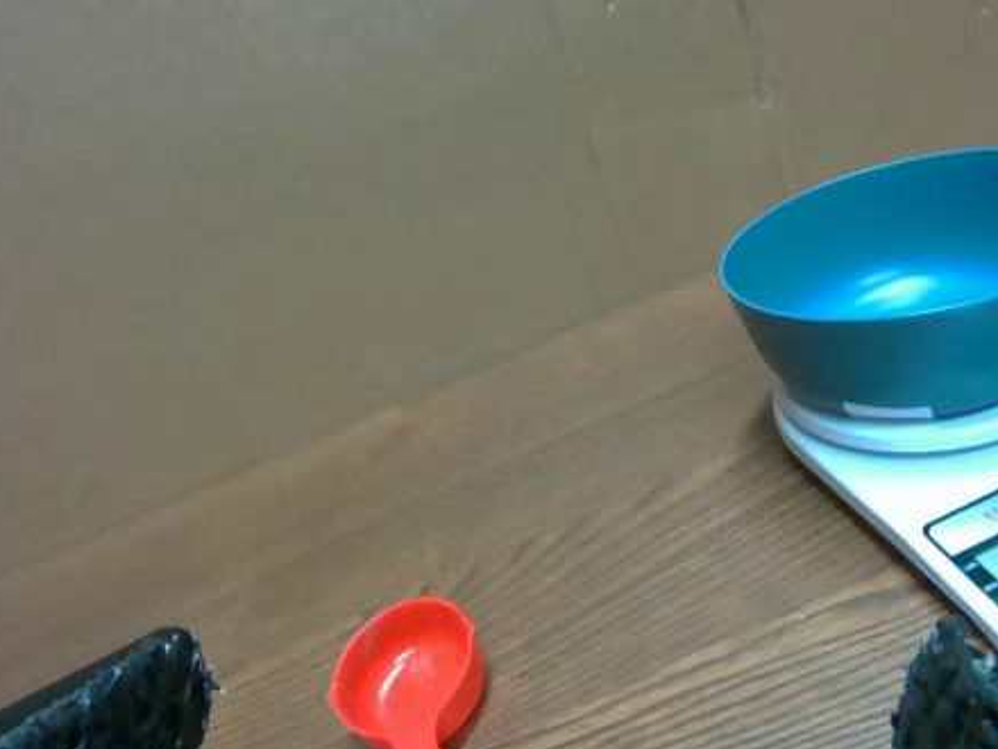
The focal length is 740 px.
Input: How far does the TCP still need to travel forward to reach the level of the red scoop near [407, 691]? No need to be exact. Don't use digits.
Output: Sixteen centimetres
Input: How far away from the fingertips is the blue bowl near [919, 280]? No need to be exact. Don't use digits.
Output: Thirty-six centimetres
Input: Determine if the red scoop near [407, 691] is positioned left of the end effector. Write 1 for yes and 0 for no.
Output: 1
Input: In this camera frame, is the red scoop near [407, 691] above or below where the gripper is pointing, i.e. should it move up or down?
Output: Down
